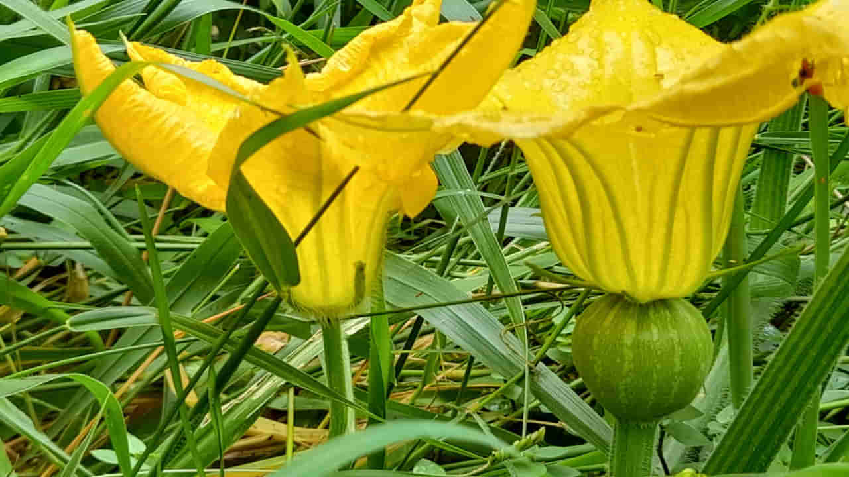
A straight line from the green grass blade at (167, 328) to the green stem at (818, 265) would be 171 mm long.
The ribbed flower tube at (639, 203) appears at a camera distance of 336 mm.
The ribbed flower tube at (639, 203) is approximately 47 mm in width.
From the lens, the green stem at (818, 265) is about 365 mm away.
